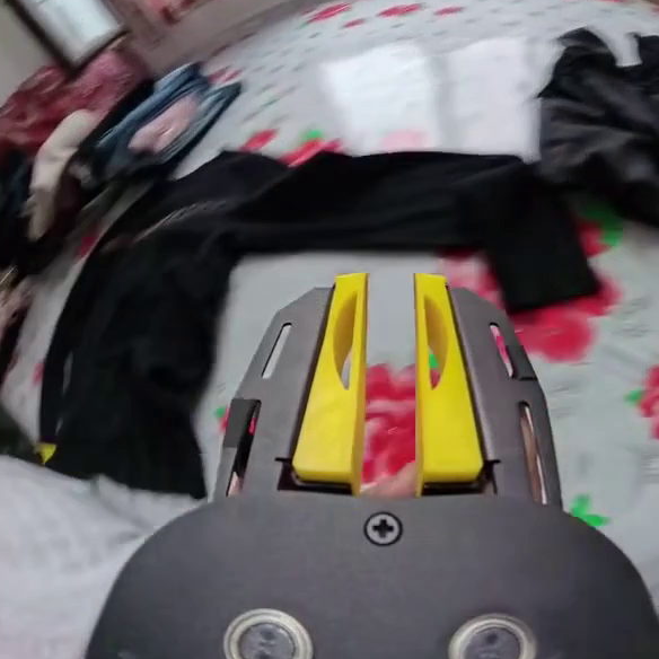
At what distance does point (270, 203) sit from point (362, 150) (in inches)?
6.10

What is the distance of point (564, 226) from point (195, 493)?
0.482m

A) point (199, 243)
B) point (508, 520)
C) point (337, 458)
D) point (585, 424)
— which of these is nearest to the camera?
point (508, 520)

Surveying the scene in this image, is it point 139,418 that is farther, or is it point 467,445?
point 139,418

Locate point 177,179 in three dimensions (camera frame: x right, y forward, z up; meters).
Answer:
(-0.339, 0.596, 0.308)

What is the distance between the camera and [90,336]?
1.594ft

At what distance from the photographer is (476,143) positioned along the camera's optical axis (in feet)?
1.083

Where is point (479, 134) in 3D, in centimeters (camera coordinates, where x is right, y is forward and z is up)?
(19.6, 33.5, 25.7)

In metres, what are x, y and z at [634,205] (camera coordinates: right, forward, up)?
(0.317, 0.210, 0.118)

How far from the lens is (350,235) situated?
0.348m

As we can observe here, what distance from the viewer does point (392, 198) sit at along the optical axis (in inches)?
13.68

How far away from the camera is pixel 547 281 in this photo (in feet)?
0.804

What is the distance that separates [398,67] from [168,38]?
154.6cm

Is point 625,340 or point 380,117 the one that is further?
point 380,117

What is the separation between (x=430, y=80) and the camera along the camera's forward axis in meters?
0.415

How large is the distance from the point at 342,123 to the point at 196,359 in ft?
1.378

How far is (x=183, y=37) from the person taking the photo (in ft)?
3.619

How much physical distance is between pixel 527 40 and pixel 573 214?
0.498m

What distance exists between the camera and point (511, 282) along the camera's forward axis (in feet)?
0.848

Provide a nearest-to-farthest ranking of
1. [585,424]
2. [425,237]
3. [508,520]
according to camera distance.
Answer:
[508,520] < [585,424] < [425,237]

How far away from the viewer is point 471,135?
0.339 m

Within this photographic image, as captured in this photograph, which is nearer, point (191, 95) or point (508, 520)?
point (508, 520)

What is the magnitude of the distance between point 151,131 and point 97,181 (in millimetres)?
182
